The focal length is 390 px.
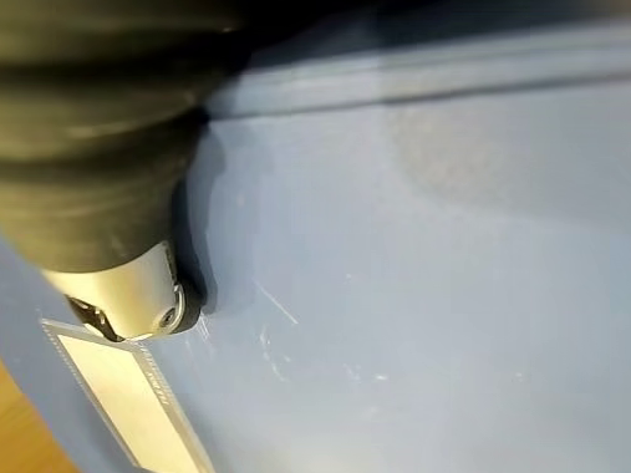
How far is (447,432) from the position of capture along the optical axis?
9.5 centimetres

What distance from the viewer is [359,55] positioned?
0.059m

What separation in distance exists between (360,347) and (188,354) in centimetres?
5.7

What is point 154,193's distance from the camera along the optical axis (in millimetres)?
69

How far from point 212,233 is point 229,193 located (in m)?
0.012

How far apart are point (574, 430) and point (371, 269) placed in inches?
2.01

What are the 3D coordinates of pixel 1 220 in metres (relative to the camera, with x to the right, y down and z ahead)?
(-0.054, -0.003, 0.062)

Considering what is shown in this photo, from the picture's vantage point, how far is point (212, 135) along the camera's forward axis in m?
0.070

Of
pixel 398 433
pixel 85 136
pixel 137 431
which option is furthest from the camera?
pixel 137 431

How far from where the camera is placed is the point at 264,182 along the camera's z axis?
7.4 cm

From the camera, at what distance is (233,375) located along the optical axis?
0.112m

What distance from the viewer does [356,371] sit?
0.311 feet

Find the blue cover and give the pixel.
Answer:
(452, 289)

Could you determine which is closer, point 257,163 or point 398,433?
point 257,163

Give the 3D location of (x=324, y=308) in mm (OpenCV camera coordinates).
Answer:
(2, 16, 88)

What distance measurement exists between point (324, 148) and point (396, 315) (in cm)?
3.8

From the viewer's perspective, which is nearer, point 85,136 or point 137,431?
point 85,136

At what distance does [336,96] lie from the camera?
0.063m
